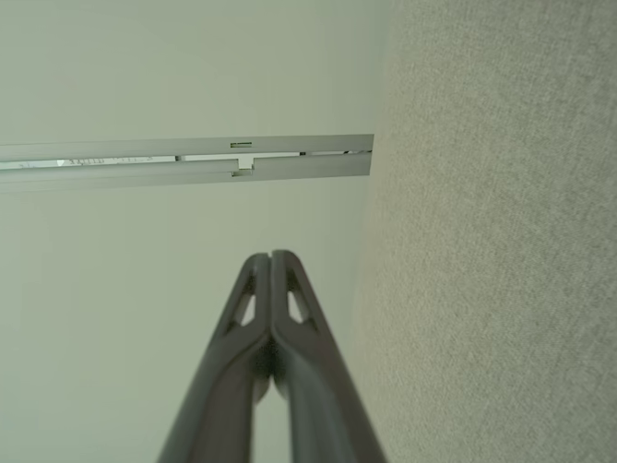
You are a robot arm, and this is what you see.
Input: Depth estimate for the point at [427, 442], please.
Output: around 0.32 m
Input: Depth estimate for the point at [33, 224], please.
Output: around 0.70 m
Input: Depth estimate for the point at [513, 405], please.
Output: around 0.22 m
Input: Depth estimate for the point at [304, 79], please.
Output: around 0.69 m
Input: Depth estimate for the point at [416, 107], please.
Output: around 0.32 m
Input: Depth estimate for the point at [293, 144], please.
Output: around 0.74 m
